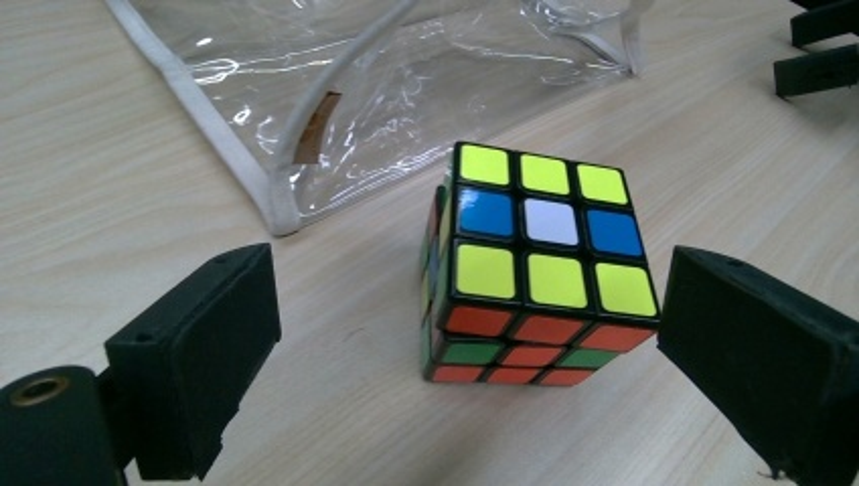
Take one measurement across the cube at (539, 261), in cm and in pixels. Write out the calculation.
True size ≈ 7.7 cm
Edge pixels: (539, 154), (539, 383)
Apparent size = 383 − 154 = 229 px
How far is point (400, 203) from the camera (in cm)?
19.4
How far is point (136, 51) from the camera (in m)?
0.22
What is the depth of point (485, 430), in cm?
14.6
